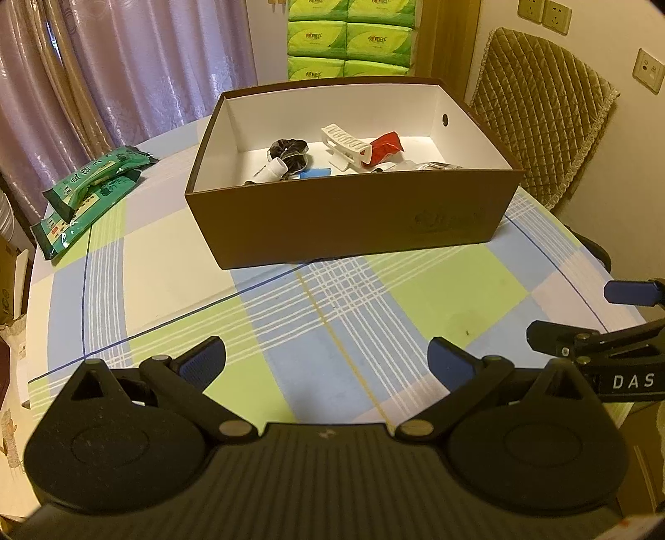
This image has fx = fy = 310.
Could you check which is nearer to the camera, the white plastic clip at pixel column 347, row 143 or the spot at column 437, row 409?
the spot at column 437, row 409

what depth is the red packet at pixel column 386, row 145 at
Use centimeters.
42.0cm

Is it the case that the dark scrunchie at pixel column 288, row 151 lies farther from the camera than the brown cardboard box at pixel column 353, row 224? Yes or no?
yes

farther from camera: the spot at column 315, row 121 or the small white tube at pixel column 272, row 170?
the spot at column 315, row 121

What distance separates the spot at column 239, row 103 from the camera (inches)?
15.9in

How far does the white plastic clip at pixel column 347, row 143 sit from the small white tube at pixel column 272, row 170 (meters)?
0.110m

